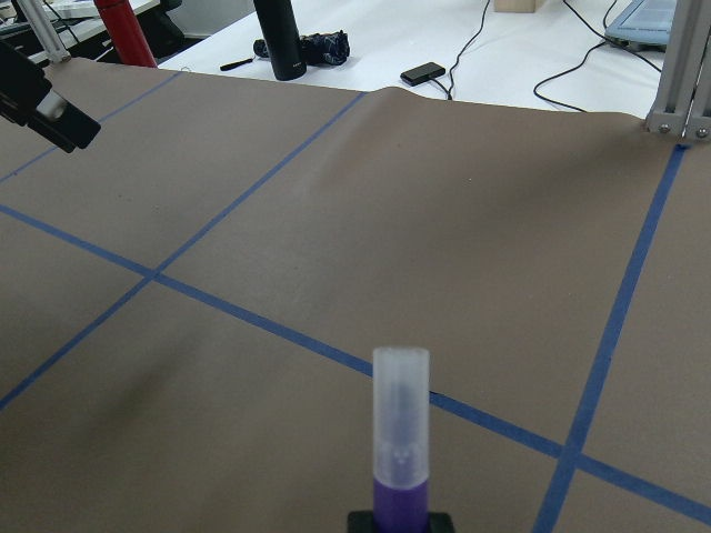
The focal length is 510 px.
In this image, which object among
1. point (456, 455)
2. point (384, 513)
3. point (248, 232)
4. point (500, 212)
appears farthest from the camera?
point (248, 232)

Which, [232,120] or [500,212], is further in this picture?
[232,120]

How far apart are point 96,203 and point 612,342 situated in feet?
1.930

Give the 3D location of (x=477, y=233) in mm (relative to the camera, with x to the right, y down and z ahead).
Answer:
(111, -28, 467)

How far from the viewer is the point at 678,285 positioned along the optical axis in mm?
383

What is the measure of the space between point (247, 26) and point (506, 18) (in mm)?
695

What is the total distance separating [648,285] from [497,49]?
29.69 inches

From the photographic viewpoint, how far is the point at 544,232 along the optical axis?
451 millimetres

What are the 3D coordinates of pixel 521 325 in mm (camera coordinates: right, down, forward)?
(124, 46, 383)

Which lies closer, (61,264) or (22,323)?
(22,323)

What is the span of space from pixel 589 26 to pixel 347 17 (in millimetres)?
593

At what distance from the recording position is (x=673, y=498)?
28.1 centimetres

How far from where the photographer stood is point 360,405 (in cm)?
35.9

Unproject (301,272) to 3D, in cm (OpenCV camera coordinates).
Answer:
(-5.0, 0.7, 47.2)

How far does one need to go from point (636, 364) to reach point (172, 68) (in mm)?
1245

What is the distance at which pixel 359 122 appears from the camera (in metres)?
0.661

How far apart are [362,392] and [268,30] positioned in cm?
87.5

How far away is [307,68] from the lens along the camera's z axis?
3.618 ft

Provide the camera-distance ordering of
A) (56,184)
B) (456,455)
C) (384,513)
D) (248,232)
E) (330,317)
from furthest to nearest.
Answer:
(56,184)
(248,232)
(330,317)
(456,455)
(384,513)

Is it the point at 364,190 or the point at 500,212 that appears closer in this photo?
the point at 500,212

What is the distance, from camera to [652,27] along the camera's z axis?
2.881 ft

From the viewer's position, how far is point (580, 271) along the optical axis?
0.411 metres

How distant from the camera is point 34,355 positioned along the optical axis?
458mm
